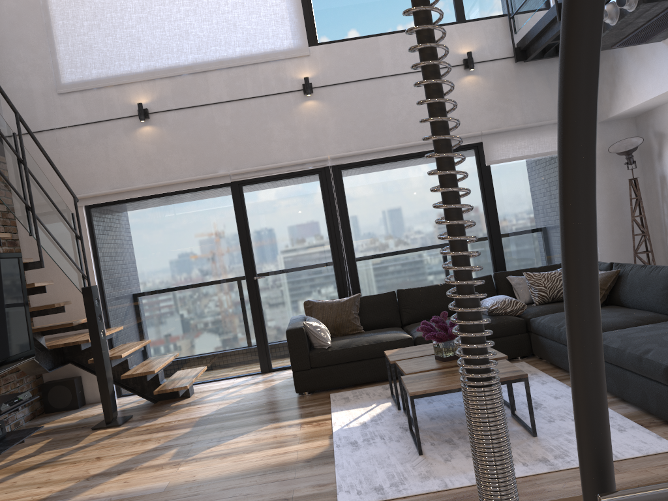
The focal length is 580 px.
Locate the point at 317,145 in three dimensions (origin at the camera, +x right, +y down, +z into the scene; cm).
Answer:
(-17, -119, 604)

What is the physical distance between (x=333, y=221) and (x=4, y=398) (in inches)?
137

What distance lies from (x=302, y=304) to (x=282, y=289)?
0.88 feet

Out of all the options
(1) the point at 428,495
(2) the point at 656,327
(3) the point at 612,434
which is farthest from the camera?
(2) the point at 656,327

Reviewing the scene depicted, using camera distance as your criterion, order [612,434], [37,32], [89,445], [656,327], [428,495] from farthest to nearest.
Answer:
[37,32]
[89,445]
[656,327]
[612,434]
[428,495]

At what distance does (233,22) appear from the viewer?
19.7ft

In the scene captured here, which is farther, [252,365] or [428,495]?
[252,365]

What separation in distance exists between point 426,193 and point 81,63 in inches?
151

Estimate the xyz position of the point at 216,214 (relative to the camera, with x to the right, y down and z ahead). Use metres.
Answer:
(-1.24, -0.48, 6.10)

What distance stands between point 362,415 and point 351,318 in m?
1.45

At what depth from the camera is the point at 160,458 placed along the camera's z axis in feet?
12.6

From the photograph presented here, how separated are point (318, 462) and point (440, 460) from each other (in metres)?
0.71

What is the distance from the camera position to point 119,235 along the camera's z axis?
6.08 m

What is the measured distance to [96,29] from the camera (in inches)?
235

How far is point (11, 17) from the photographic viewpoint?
5949 millimetres

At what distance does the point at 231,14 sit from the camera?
236 inches

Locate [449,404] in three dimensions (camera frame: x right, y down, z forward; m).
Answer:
(0.79, 1.00, 3.96)

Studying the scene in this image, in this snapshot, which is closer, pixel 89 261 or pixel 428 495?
pixel 428 495

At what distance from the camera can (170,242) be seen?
609 cm

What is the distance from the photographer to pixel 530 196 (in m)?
6.19

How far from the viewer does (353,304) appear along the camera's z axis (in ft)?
18.0

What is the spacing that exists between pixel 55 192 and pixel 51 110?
1655 millimetres
